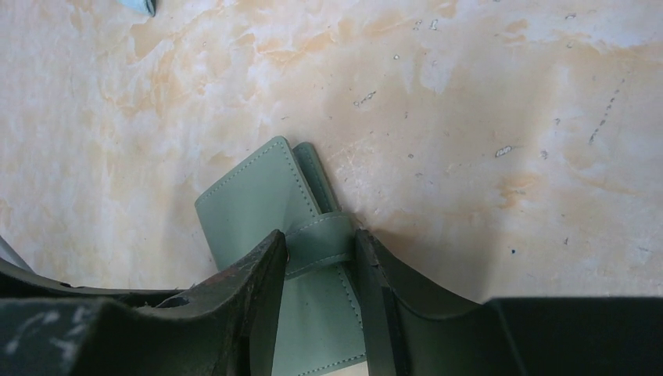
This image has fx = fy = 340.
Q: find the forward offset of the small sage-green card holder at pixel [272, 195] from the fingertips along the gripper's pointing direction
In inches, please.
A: The approach-axis offset between the TCP and the small sage-green card holder at pixel [272, 195] is 0.8in.
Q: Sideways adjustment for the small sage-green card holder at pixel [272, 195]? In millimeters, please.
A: With respect to the gripper tips, the lateral displacement of the small sage-green card holder at pixel [272, 195] is 24mm to the left.
